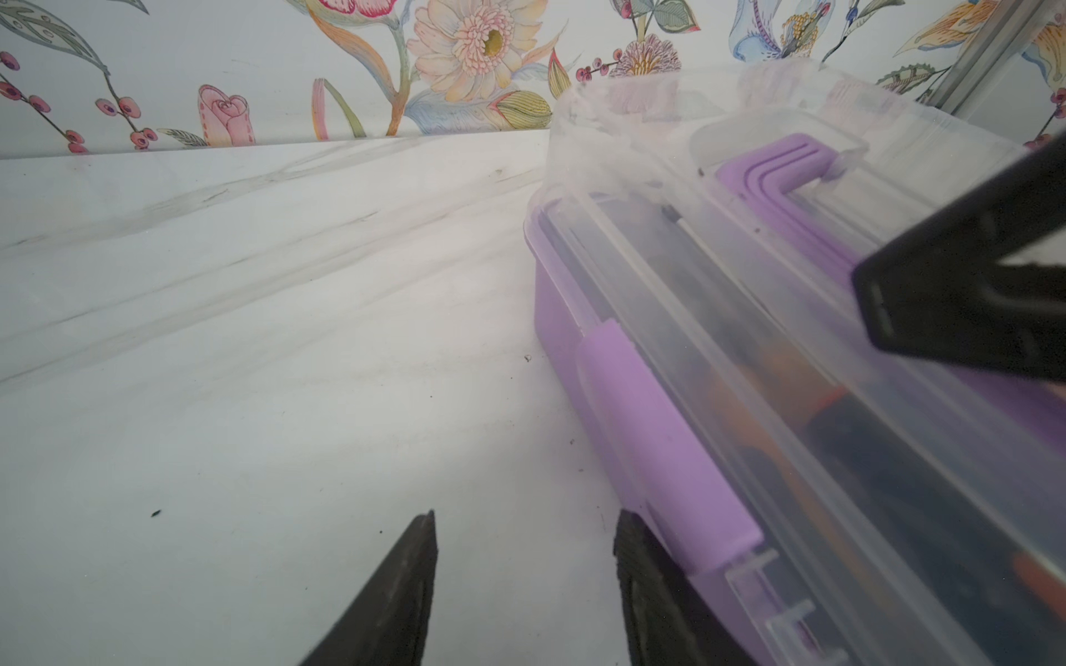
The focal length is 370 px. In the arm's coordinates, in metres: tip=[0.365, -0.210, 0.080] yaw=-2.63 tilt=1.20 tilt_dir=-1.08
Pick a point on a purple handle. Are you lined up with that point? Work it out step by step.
Purple handle: pixel (768, 172)
Where the gripper would land if lowered straight down: (516, 592)
Error right in the picture ≈ 0.072 m
Error up in the picture ≈ 0.082 m
Picture right, in the arm's axes = (cos(yaw), sin(yaw)) = (cos(-2.63), sin(-2.63)) = (-0.872, -0.490)
Picture up, in the arm's axes = (-sin(yaw), cos(yaw)) = (0.490, -0.872)
Move = error right × picture right + error up × picture up = 0.072 × (-0.872, -0.490) + 0.082 × (0.490, -0.872) = (-0.023, -0.107) m
New position = tip + move = (0.365, -0.210) + (-0.023, -0.107) = (0.342, -0.317) m
Length of the move = √((-0.023)² + (-0.107)²) = 0.109 m
Lined up (within 0.02 m)? 0.109 ≥ 0.02, so no
